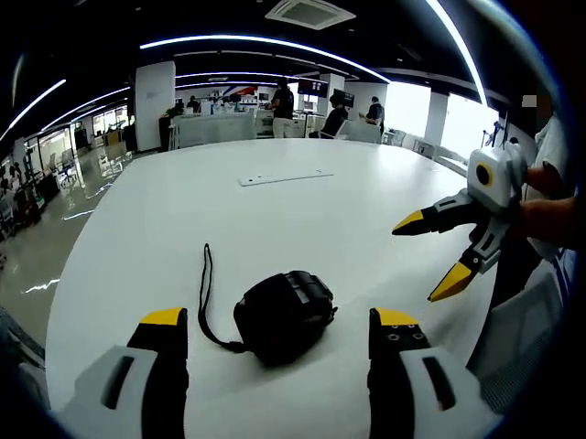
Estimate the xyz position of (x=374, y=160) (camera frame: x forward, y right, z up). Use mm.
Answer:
(867, 445, 314)

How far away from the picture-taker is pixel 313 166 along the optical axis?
64.9cm

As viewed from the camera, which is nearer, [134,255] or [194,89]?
[134,255]

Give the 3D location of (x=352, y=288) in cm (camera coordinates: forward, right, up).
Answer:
(23.8, 8.8, -8.9)

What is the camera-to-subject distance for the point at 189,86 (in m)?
4.537

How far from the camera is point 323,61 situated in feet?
14.083

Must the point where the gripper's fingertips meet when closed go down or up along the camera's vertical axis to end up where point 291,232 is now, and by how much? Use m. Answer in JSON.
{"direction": "up", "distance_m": 0.041}

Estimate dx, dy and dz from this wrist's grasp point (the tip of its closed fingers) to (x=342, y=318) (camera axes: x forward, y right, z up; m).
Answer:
(0.085, 0.063, -0.055)

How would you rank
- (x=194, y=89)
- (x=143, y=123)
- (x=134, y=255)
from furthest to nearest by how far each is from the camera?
1. (x=194, y=89)
2. (x=143, y=123)
3. (x=134, y=255)

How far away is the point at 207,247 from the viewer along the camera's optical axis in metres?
0.273

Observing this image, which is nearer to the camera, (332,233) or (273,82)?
(332,233)

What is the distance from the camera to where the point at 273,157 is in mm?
712

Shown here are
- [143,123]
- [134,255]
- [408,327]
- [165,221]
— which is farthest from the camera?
[143,123]

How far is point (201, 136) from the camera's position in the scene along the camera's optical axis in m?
0.928

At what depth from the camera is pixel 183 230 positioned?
31.0 cm

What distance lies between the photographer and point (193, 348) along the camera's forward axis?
0.500 ft

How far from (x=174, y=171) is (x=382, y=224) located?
25.06 inches

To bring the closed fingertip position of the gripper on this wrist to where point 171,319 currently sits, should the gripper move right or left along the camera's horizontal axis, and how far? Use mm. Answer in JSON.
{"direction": "left", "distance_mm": 62}

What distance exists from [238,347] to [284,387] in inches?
2.46

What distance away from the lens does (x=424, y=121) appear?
4.027 m

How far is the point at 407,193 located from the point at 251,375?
2.124 ft

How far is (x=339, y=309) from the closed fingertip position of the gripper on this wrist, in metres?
0.122

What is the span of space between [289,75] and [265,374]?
7676 millimetres

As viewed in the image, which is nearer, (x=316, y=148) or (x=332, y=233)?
(x=332, y=233)

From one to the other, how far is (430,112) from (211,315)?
6.460 metres

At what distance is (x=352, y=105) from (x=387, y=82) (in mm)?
2955

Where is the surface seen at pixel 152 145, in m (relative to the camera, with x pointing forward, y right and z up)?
(3.763, -3.418, 1.956)
